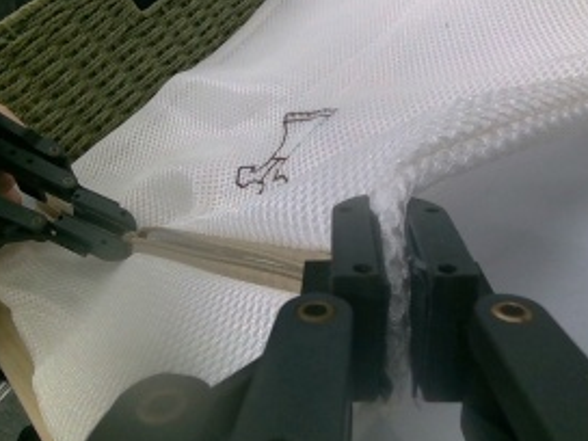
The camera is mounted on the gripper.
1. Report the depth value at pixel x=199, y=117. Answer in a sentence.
From the lens, pixel x=199, y=117 is about 36.7 cm away.
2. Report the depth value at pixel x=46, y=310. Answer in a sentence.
From the lens, pixel x=46, y=310 is about 29.6 cm away.
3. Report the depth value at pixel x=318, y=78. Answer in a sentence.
From the lens, pixel x=318, y=78 is about 33.2 cm away.
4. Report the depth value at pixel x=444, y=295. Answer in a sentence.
From the lens, pixel x=444, y=295 is about 7.8 cm away.
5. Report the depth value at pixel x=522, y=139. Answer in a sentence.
From the lens, pixel x=522, y=139 is about 15.7 cm away.
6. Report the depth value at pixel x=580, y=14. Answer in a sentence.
From the lens, pixel x=580, y=14 is about 25.4 cm away.
